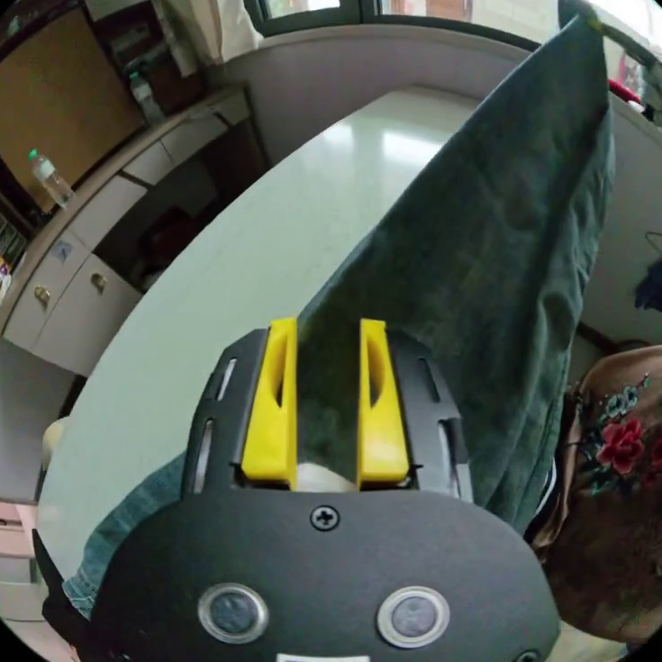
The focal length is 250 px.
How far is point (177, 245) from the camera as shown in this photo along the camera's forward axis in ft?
3.854

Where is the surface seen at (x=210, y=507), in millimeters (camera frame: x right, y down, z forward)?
(-28, 42, 47)

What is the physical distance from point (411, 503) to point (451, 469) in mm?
19

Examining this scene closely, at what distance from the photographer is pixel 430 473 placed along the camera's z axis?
0.059m

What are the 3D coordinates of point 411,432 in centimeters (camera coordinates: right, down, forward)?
(2.4, 3.0, 6.9)

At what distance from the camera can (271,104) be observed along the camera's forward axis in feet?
2.590

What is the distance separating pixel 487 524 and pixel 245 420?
72 mm

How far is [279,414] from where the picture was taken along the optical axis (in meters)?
0.075

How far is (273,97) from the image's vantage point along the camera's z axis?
0.752 metres

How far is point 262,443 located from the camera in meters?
0.067

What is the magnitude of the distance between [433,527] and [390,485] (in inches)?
0.79

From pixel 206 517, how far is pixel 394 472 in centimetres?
4.9

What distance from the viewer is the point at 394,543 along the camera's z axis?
0.041 meters

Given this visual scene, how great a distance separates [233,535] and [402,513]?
0.037 meters

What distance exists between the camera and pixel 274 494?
51 mm

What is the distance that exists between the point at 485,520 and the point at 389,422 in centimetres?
3.9

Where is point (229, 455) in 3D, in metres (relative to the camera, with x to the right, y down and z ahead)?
(-0.029, 0.035, 0.063)

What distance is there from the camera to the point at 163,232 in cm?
115.4
